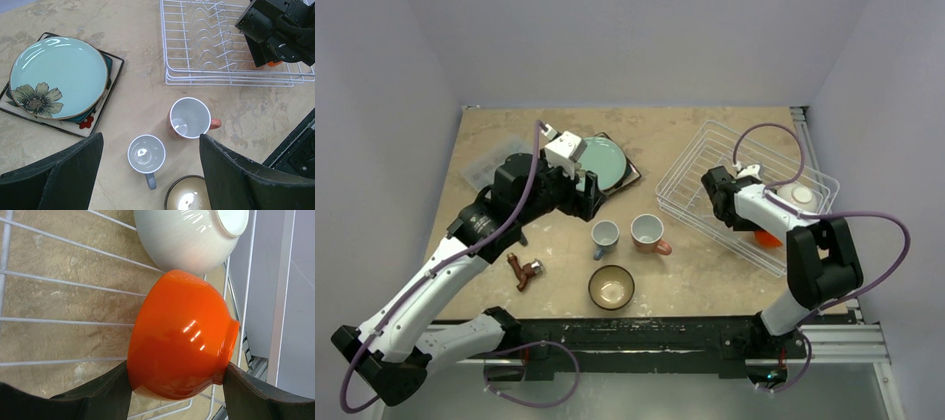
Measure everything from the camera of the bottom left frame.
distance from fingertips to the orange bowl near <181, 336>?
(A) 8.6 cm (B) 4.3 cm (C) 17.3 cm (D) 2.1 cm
B
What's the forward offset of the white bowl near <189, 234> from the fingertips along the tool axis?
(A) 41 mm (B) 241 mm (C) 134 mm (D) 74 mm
D
